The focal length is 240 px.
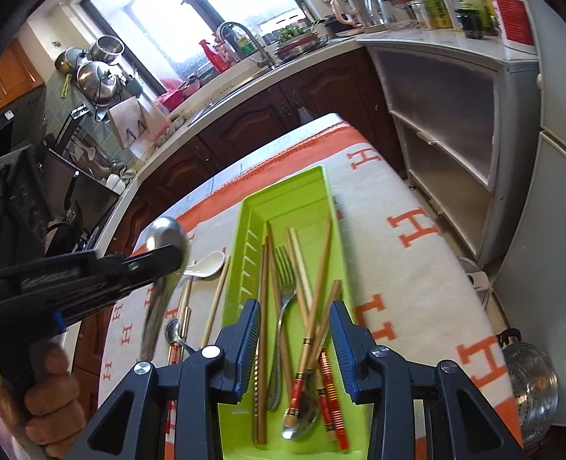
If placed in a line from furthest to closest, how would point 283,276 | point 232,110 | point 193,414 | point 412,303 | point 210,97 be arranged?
point 210,97, point 232,110, point 283,276, point 412,303, point 193,414

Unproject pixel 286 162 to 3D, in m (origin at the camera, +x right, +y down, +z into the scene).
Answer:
(0.006, -0.124, 0.420)

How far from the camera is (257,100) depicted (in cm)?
78.9

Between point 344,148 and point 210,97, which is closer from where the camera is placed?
point 344,148

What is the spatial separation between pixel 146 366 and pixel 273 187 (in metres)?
0.26

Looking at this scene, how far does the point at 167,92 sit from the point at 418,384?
1.67 meters

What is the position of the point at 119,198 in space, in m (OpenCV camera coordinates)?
(-0.732, -0.157, 0.863)

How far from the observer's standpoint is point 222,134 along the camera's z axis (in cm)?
86.5

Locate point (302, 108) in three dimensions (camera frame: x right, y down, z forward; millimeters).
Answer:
(71, -474, 823)

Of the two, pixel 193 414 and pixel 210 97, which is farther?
pixel 210 97

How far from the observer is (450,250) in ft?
0.58

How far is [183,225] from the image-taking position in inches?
19.08

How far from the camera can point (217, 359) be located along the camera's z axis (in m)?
0.07

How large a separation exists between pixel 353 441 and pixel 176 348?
24.7 centimetres

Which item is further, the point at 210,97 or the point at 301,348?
the point at 210,97

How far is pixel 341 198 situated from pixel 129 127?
1202 millimetres

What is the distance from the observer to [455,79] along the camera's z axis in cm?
33.2

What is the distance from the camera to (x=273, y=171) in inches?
16.52

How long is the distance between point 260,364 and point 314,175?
0.22 meters

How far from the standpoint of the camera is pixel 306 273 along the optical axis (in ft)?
0.78

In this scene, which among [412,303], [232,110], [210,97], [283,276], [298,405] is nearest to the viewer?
[298,405]

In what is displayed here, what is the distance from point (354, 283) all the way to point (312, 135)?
1.116ft

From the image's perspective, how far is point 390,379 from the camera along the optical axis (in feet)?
0.19
